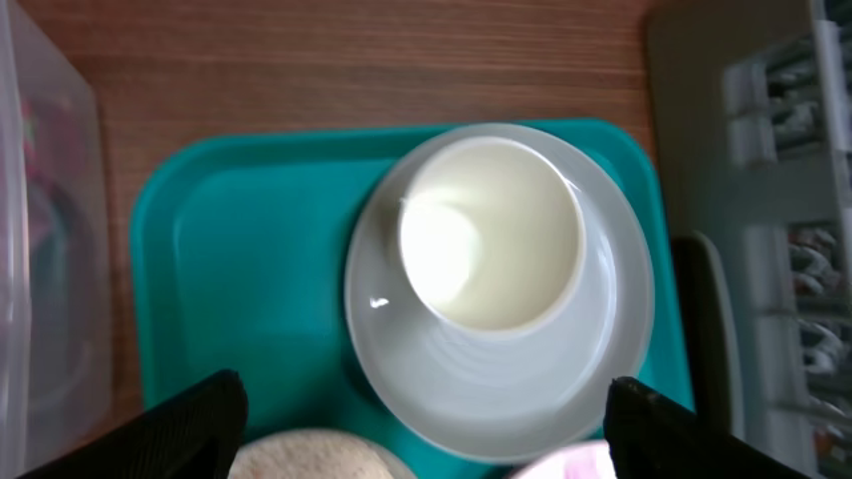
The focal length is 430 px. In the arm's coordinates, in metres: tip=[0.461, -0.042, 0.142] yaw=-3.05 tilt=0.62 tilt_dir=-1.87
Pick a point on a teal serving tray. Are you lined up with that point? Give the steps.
Teal serving tray: pixel (249, 204)
Going straight down, the gripper lands at: (357, 334)
Offset right in the image: about -0.056 m
Offset up in the image: about 0.066 m
Image right, in the arm's axes = (cos(yaw), sin(yaw)) = (cos(-3.05), sin(-3.05)) = (-0.996, -0.091)
Image up, in the arm's axes = (-sin(yaw), cos(yaw)) = (0.091, -0.996)
Move = offset right * image right + offset up * image up = -0.056 * (-0.996, -0.091) + 0.066 * (0.091, -0.996) = (0.062, -0.061) m
Target = tip + move = (0.461, -0.042) + (0.062, -0.061) = (0.523, -0.103) m
Distance to move = sqrt(0.062^2 + (-0.061)^2) = 0.087 m
Lined up (within 0.02 m)? 0.087 >= 0.02, so no
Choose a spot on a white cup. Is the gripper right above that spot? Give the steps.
White cup: pixel (498, 194)
Going straight down, the gripper lands at: (357, 334)
Offset right in the image: about 0.052 m
Offset up in the image: about 0.064 m
Image right, in the arm's axes = (cos(yaw), sin(yaw)) = (cos(-3.05), sin(-3.05)) = (-0.996, -0.091)
Image up, in the arm's axes = (-sin(yaw), cos(yaw)) = (0.091, -0.996)
Move = offset right * image right + offset up * image up = 0.052 * (-0.996, -0.091) + 0.064 * (0.091, -0.996) = (-0.046, -0.068) m
Target = tip + move = (0.461, -0.042) + (-0.046, -0.068) = (0.415, -0.110) m
Distance to move = sqrt((-0.046)^2 + (-0.068)^2) = 0.082 m
Lined up (within 0.02 m)? 0.082 >= 0.02, so no
